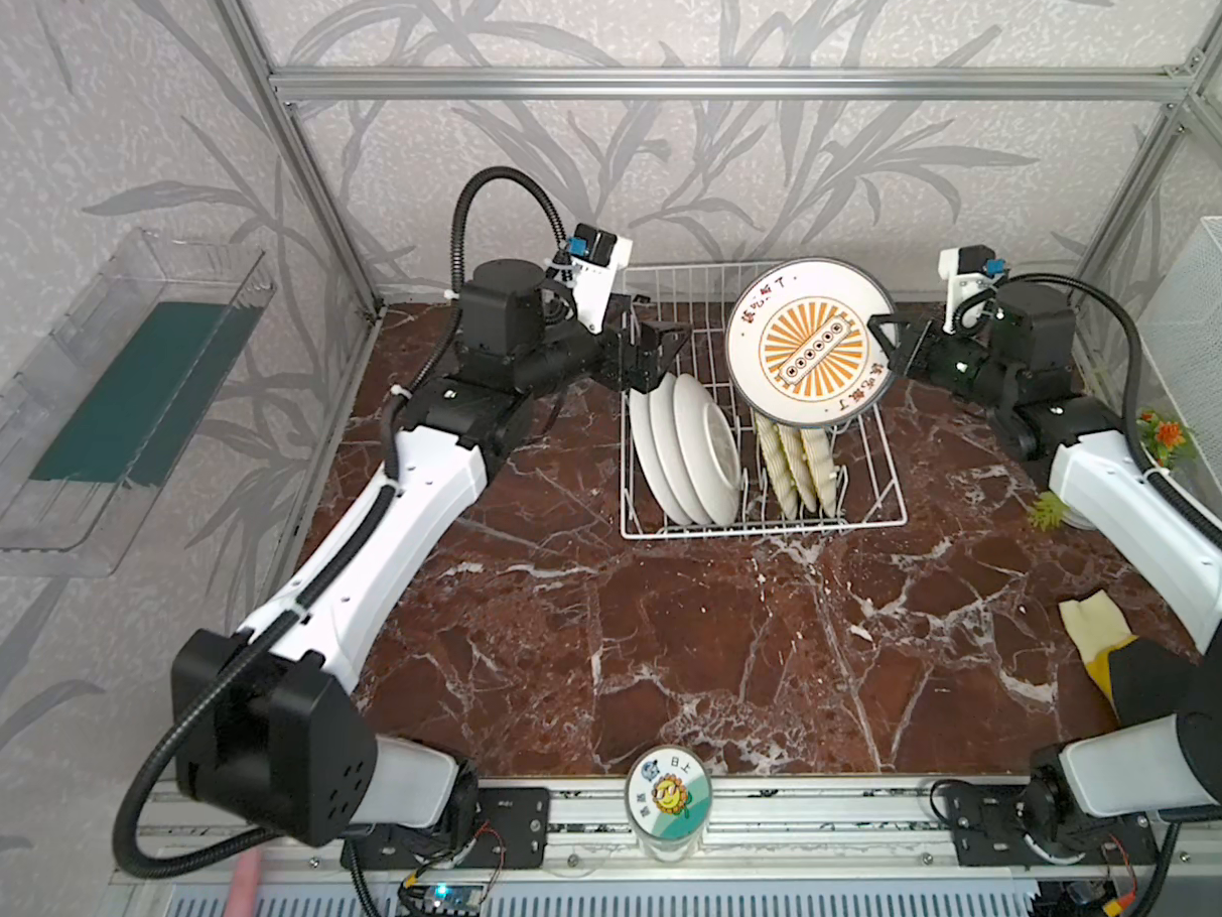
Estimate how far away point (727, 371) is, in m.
0.853
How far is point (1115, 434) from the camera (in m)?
0.595
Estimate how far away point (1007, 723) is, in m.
0.824
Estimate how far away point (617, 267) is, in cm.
67.2
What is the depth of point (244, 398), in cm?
94.9
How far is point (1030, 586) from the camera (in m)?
0.925
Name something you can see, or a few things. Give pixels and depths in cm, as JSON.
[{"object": "yellow black rubber glove", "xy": [1113, 653], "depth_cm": 85.0}]
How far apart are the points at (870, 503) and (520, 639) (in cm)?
45.9
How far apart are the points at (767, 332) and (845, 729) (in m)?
0.451
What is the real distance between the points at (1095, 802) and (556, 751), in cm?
52.0
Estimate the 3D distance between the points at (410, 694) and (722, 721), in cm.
35.6
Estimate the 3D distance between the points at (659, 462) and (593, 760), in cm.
32.6
